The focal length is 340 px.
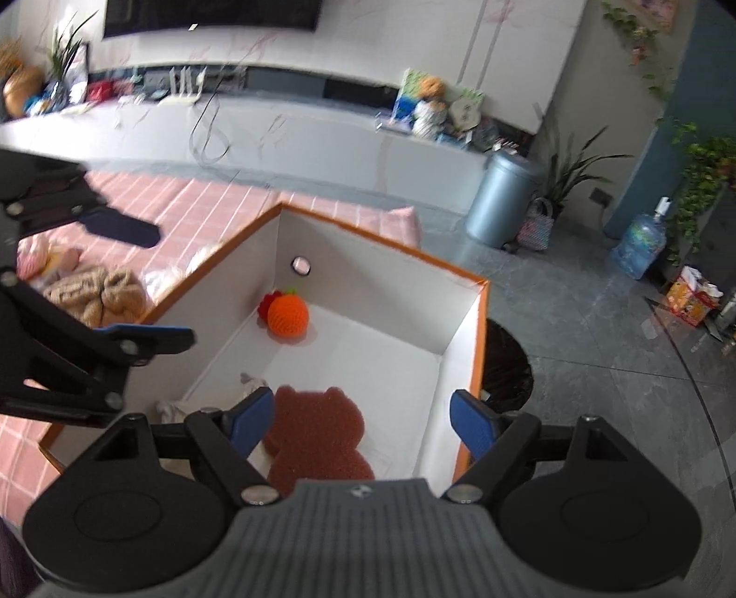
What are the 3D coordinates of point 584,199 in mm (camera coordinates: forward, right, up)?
(1778, 1325, 620)

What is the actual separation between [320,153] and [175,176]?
68.2 centimetres

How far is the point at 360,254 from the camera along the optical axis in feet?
1.079

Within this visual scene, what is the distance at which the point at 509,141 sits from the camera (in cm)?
157.6

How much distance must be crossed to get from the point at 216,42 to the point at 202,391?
5.876ft

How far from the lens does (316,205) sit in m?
0.561

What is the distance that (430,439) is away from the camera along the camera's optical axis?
0.904 ft

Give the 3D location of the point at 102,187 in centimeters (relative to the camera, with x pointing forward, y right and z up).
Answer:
(48.6, -49.2, 21.4)

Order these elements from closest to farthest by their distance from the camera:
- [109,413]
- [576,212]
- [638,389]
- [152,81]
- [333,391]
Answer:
[109,413] < [333,391] < [638,389] < [152,81] < [576,212]

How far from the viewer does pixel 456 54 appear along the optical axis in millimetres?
1321

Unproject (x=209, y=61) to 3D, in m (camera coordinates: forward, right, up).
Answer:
(1.332, -0.791, 1.214)

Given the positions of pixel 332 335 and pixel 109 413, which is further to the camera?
pixel 332 335

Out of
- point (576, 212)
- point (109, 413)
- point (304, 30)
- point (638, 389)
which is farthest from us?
point (576, 212)

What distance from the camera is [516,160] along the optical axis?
129.3cm

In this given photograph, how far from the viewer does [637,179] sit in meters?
1.601

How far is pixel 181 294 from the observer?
0.217 meters

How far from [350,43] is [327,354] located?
5.196ft

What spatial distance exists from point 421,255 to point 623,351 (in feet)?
4.613

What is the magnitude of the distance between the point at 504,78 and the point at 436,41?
378mm

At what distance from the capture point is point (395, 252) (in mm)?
317

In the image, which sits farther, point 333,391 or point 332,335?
point 332,335

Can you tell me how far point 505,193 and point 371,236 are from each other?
121.3 cm

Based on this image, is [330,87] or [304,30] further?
[330,87]
